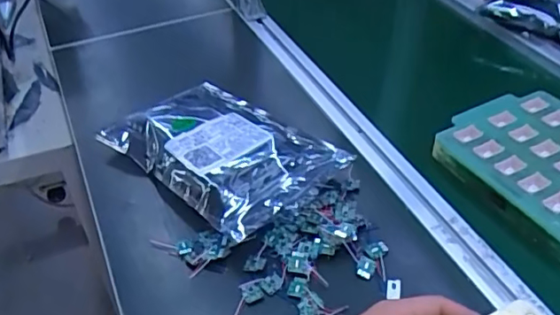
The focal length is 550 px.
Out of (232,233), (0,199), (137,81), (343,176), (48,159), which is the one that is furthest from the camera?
(0,199)

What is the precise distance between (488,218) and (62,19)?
761 mm

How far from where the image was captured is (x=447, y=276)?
0.503m

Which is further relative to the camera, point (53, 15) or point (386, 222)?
point (53, 15)

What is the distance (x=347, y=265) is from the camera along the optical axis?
52.0 centimetres

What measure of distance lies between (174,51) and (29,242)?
0.682 m

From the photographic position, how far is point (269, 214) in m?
0.542

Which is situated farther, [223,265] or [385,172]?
[385,172]

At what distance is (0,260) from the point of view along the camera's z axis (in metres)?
1.463

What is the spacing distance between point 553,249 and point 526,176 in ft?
0.285

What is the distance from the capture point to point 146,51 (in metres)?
1.249

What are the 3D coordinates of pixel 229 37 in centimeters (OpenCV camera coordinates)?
(-9.0, -21.2, 97.8)

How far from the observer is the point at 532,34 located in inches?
32.86

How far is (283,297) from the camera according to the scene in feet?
1.638

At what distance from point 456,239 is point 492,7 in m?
0.434

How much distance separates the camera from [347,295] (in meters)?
0.496

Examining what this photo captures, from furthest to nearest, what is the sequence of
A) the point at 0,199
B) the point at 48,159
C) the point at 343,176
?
the point at 0,199
the point at 48,159
the point at 343,176

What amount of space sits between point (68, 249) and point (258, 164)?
1.098m

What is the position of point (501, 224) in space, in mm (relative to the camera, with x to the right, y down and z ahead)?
(239, 72, 599)

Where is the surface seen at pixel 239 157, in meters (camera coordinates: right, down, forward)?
(-0.043, 0.000, 0.583)

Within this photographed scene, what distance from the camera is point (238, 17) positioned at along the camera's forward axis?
2.999ft

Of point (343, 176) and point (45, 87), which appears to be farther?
point (45, 87)

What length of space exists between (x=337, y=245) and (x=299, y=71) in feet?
1.128
